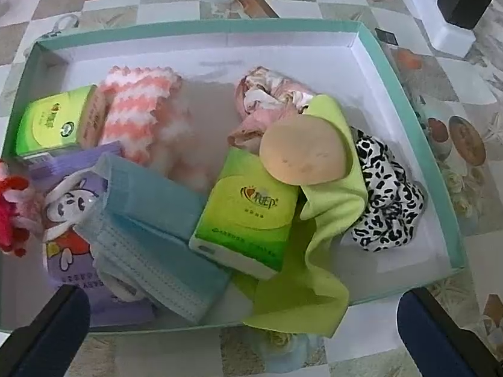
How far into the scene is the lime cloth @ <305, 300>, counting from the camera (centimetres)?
It's roughly 19.8 centimetres from the lens.

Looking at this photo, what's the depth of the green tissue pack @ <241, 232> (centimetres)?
Approximately 18.5 centimetres.

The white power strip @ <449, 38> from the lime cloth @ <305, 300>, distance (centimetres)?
I'd say 33.0 centimetres.

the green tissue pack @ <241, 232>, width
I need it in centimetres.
Around 4.7 centimetres, I'd say.

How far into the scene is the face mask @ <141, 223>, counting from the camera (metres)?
0.183 metres or so.

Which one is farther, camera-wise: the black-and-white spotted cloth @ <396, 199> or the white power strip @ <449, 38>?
The farther one is the white power strip.

